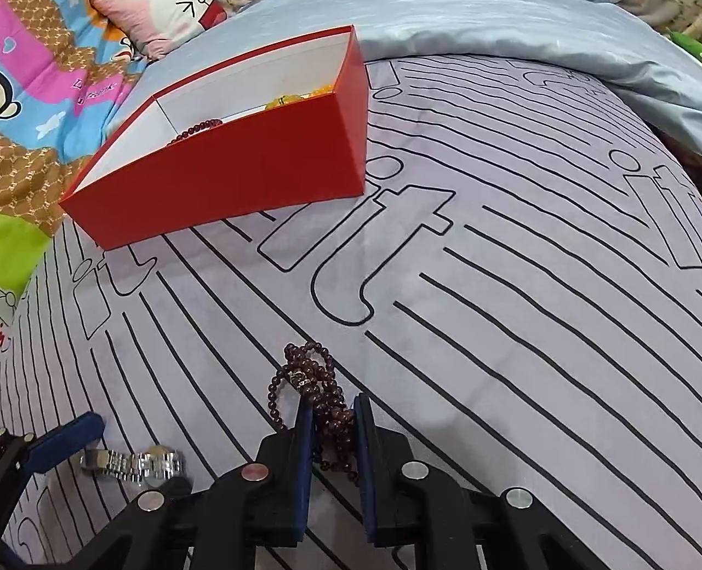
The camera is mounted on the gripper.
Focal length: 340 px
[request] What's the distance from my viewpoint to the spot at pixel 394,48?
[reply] 0.305 metres.
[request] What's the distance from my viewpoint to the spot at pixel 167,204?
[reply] 0.197 metres.
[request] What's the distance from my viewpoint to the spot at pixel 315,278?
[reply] 0.168 metres.
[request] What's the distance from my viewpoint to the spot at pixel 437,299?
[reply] 0.146 metres.
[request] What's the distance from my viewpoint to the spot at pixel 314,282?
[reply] 0.167 metres.
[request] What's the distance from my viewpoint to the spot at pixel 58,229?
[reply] 0.310 metres.
